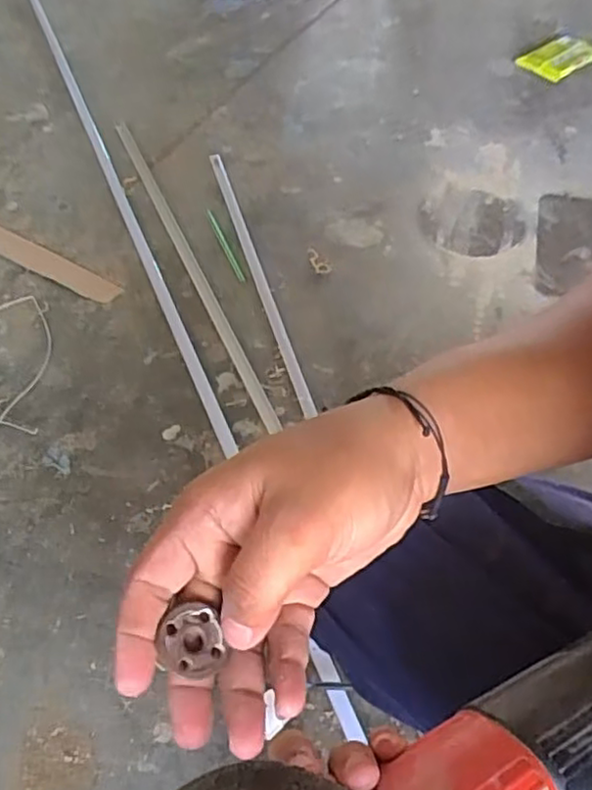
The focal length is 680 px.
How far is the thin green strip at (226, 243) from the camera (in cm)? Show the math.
Edges: (207, 210), (245, 282)
True size ≈ 12.7 cm
Size in the image = sqrt((245 - 207)^2 + (282 - 210)^2) = 81 px
Distance = focal length * true size / size in the image = 680 * 12.7 / 81 = 106.6 cm
